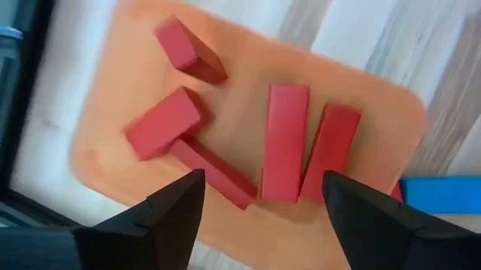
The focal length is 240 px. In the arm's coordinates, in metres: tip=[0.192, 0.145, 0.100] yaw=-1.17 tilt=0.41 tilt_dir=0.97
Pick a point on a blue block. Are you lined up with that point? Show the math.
Blue block: pixel (440, 196)
Going straight down, the gripper lands at: (279, 161)
Error right in the image ~ 0.114 m
Error up in the image ~ -0.024 m
Image right, in the arm's axes = (cos(yaw), sin(yaw)) = (cos(-1.17), sin(-1.17)) = (0.390, -0.921)
Image up, in the arm's axes = (-sin(yaw), cos(yaw)) = (0.921, 0.390)
Move = error right * image right + error up * image up = 0.114 * (0.390, -0.921) + (-0.024) * (0.921, 0.390) = (0.022, -0.114) m
New position = tip + move = (0.192, 0.145) + (0.022, -0.114) = (0.214, 0.031) m
Length of the move = sqrt(0.022**2 + (-0.114)**2) = 0.116 m
Lined up (within 0.02 m)? 0.116 >= 0.02, so no
